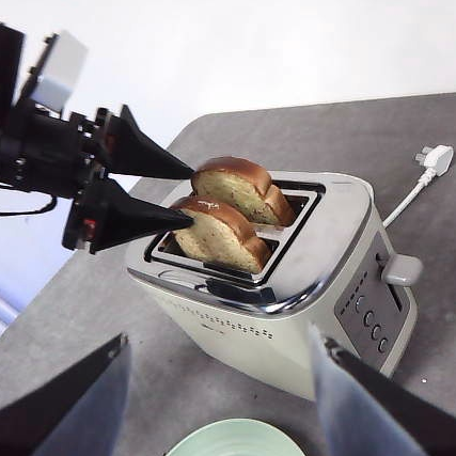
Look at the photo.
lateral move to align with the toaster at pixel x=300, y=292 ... right 5.8 centimeters
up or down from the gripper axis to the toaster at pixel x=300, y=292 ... down
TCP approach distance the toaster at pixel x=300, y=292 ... 20.4 centimeters
